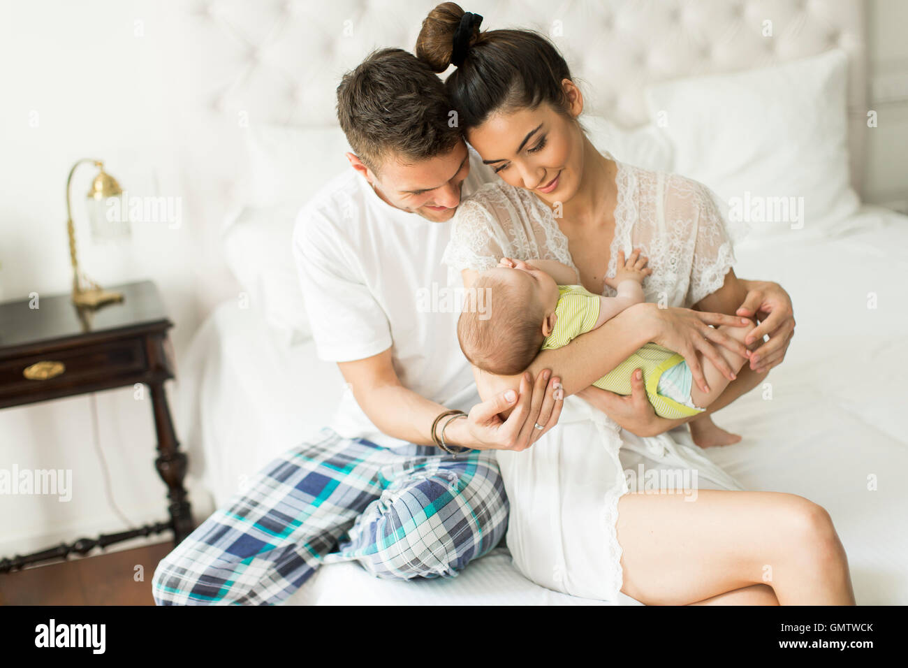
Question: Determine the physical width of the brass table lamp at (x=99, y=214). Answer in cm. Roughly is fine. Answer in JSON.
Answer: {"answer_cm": 12}

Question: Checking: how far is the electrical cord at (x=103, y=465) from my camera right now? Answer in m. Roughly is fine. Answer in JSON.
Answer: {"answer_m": 2.50}

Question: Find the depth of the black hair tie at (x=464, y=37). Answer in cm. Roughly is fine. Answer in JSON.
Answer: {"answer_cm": 163}

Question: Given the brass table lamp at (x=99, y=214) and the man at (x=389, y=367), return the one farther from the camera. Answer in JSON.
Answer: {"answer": "brass table lamp"}

